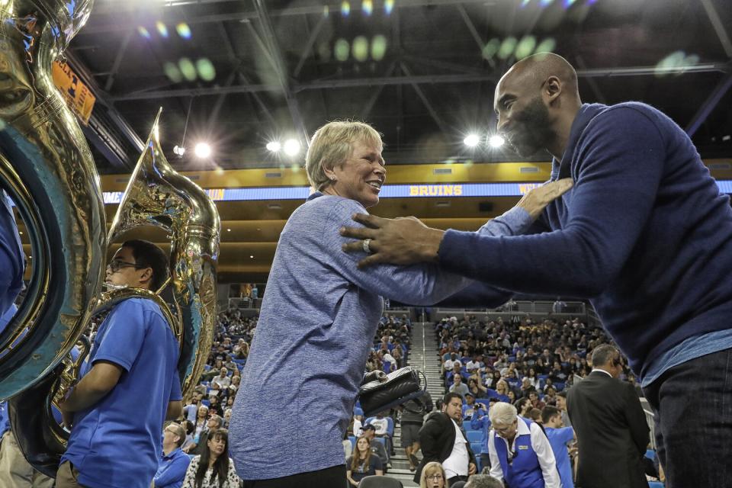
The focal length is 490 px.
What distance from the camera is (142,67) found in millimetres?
11391

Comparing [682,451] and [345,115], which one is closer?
[682,451]

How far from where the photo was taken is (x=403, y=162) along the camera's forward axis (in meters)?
14.1

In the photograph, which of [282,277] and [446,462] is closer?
[282,277]

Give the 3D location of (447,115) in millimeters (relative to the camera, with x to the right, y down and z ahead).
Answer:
(2145, -3362, 12859)

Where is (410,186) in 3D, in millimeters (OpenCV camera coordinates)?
(1238, -1597, 13633)

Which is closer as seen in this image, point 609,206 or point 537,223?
point 609,206

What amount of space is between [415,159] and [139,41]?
7.50 m

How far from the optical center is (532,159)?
14078 mm

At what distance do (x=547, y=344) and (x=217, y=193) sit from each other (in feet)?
36.0

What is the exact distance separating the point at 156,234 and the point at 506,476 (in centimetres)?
1617

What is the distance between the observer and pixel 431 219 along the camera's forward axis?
16.9m

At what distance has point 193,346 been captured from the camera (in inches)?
62.6

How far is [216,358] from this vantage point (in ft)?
45.4

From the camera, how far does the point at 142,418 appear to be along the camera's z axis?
5.61 feet

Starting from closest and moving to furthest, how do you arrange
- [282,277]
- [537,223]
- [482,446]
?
[282,277], [537,223], [482,446]

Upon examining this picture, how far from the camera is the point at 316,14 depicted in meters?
9.68

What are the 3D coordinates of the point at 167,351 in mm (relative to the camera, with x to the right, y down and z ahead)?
(-741, 400, 1833)

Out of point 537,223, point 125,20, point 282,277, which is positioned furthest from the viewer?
point 125,20

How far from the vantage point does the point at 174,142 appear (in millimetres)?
14156

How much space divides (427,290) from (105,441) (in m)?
1.26

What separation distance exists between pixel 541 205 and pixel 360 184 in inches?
17.9

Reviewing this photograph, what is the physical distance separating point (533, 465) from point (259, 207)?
12746mm
